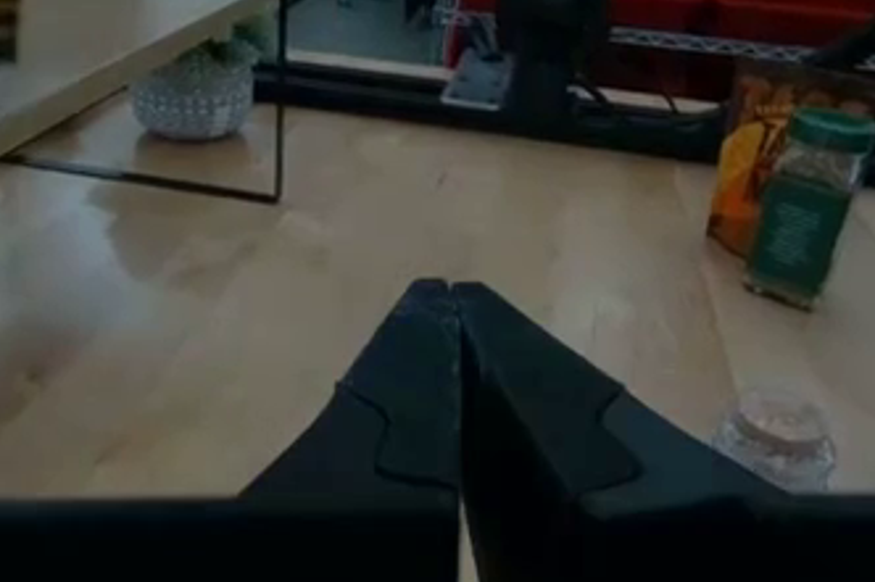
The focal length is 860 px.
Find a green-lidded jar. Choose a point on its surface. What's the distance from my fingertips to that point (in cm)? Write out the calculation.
Where the fingertips would meet: pixel (459, 323), depth ≈ 11.0 cm
Green-lidded jar: pixel (828, 138), depth ≈ 45.4 cm
Forward = object depth - fingertip depth = 45.4 - 11.0 = 34.4 cm
Right of the fingertips ≈ 23.0 cm
Down from the fingertips ≈ -3.8 cm
Total distance = sqrt(forward^2 + right^2 + down^2) = sqrt(34.4^2 + 23.0^2 + (-3.8)^2) = 41.6 cm
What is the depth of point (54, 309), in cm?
43.1
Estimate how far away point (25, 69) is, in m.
0.306
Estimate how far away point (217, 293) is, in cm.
45.9
